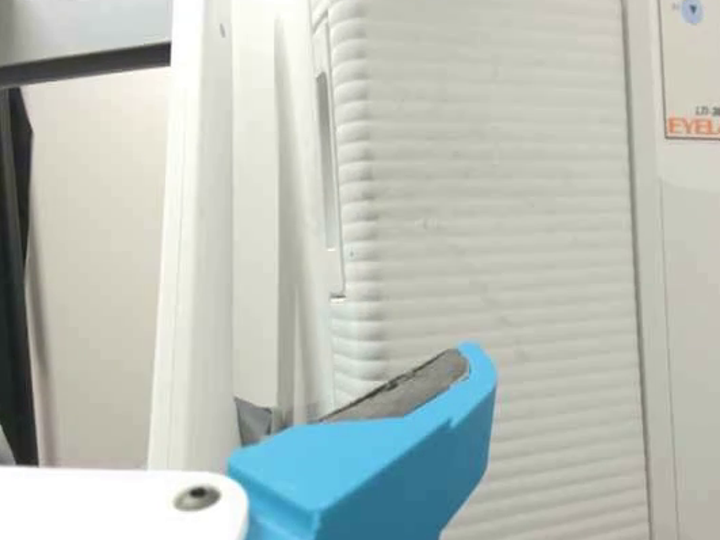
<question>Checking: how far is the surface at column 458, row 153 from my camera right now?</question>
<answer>The range from the camera to the surface at column 458, row 153 is 10.2in.</answer>
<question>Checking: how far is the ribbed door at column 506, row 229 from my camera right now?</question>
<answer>The range from the camera to the ribbed door at column 506, row 229 is 10.5in.</answer>
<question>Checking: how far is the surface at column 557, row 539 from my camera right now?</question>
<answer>The range from the camera to the surface at column 557, row 539 is 10.7in.</answer>
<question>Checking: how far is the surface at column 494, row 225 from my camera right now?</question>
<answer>The range from the camera to the surface at column 494, row 225 is 10.4in.</answer>
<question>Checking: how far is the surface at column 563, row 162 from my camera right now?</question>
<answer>The range from the camera to the surface at column 563, row 162 is 10.9in.</answer>
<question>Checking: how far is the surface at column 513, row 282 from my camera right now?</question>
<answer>The range from the camera to the surface at column 513, row 282 is 10.5in.</answer>
